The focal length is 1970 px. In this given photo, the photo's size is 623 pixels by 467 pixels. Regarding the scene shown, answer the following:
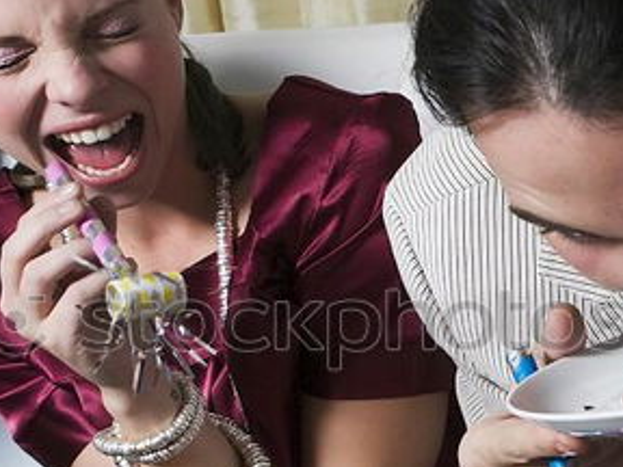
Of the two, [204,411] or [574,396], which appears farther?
[204,411]

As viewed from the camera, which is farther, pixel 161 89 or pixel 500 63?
pixel 161 89

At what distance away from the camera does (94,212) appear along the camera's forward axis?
5.23ft

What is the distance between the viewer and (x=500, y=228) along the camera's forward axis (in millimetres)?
1431

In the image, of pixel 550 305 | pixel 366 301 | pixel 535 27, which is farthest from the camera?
pixel 366 301

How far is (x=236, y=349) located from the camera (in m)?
1.68

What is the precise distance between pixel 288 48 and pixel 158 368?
0.48 metres

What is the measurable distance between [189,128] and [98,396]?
0.25 metres

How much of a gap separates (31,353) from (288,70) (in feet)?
1.31

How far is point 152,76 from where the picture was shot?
1.63 metres

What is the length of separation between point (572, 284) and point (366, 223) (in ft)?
1.04

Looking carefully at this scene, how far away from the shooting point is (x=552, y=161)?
3.96 ft

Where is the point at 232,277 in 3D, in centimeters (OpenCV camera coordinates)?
(-7, 4, 170)

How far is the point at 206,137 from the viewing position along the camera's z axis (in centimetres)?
174

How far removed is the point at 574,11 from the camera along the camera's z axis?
118cm

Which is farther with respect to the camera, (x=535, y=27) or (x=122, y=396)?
(x=122, y=396)

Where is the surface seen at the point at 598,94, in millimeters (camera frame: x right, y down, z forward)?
(171, -83, 1178)

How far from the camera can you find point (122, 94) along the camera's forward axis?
1.63m

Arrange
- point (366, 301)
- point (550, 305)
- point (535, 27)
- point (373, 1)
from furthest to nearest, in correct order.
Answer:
point (373, 1)
point (366, 301)
point (550, 305)
point (535, 27)

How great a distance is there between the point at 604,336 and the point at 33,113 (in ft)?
1.71

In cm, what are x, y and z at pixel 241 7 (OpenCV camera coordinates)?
(-9, -30, 266)

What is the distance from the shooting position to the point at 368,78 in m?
1.91

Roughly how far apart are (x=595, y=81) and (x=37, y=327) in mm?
580
